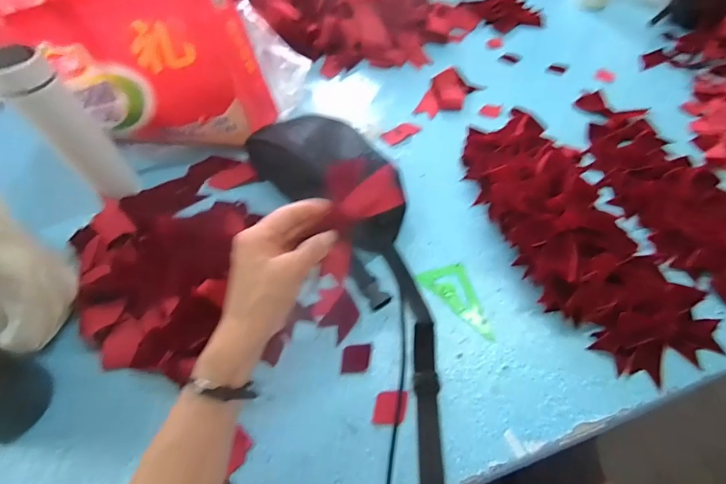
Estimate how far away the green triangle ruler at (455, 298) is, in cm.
53.2
